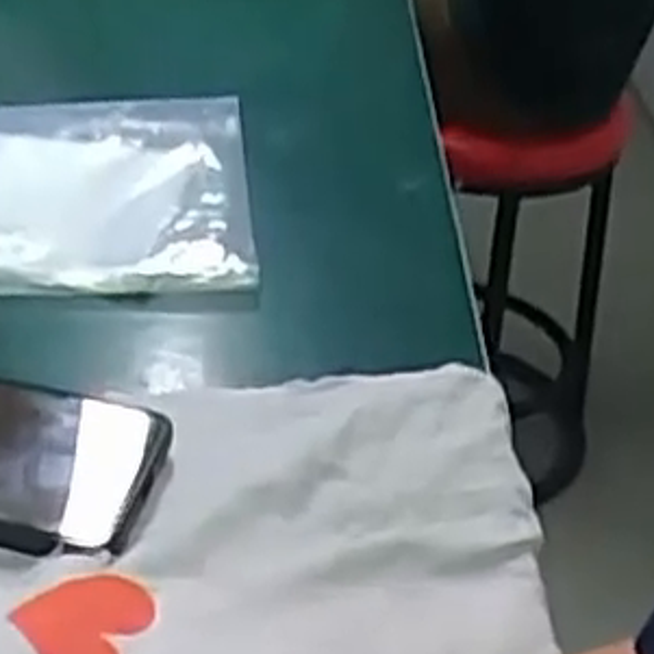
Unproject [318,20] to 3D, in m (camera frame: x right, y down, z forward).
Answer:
(-0.007, -0.235, 1.090)

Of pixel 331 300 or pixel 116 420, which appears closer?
pixel 116 420

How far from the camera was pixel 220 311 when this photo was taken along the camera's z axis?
605 mm

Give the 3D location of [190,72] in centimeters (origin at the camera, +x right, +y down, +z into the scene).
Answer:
(-10.8, -19.9, 110.3)

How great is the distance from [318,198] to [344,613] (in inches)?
11.94

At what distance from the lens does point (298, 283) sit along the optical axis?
24.90 inches

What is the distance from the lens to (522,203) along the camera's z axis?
1.596 metres

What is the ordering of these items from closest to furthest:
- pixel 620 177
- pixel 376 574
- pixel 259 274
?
pixel 376 574 < pixel 259 274 < pixel 620 177

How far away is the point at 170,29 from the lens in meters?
1.072

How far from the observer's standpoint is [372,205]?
70.2cm

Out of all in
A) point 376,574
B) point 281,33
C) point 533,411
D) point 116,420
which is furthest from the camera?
point 533,411

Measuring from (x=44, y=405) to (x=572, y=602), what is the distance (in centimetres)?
143.2

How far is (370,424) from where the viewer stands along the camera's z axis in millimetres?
538

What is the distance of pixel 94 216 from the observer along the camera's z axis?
65.5cm

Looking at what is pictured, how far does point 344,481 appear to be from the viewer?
1.645ft

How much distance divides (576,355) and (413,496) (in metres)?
1.399

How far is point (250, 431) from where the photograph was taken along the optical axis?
20.80 inches

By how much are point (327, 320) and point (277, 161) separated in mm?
137

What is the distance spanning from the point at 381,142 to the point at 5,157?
7.84 inches

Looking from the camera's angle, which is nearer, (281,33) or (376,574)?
(376,574)

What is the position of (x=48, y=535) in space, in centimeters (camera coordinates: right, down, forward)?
(-9.0, 6.8, 45.0)

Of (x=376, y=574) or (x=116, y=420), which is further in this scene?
(x=116, y=420)

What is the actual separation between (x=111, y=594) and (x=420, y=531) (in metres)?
0.110
